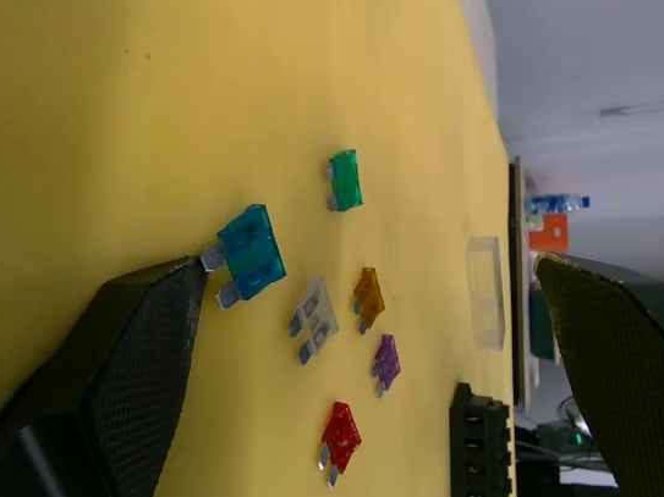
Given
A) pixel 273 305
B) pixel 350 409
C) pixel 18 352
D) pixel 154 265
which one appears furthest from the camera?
pixel 350 409

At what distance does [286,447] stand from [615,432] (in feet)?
0.260

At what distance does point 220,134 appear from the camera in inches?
4.13

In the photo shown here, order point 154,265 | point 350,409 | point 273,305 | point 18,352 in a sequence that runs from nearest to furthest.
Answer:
point 18,352 < point 154,265 < point 273,305 < point 350,409

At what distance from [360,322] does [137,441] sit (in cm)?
11.3

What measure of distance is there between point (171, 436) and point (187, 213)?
0.135ft

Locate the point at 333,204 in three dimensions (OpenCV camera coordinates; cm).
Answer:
(0.0, -1.4, 15.6)

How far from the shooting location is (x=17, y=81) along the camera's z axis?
65 millimetres

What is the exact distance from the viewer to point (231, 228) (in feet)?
0.343

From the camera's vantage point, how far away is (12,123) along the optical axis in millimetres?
64

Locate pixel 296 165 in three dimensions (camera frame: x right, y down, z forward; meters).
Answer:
(-0.010, -0.024, 0.136)

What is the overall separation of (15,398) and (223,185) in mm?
58

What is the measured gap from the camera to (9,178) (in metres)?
0.064

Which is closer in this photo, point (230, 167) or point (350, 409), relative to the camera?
point (230, 167)

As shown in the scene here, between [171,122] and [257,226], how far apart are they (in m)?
0.029

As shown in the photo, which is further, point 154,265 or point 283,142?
point 283,142

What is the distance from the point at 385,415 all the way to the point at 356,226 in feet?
0.264

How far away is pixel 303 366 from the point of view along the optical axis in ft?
0.446

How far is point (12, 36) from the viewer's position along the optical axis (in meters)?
0.064

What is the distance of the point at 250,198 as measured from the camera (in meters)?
0.114

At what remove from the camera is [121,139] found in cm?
8.1

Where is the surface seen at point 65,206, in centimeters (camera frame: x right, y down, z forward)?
(-4.0, -0.6, 7.1)

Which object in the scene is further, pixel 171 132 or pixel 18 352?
pixel 171 132
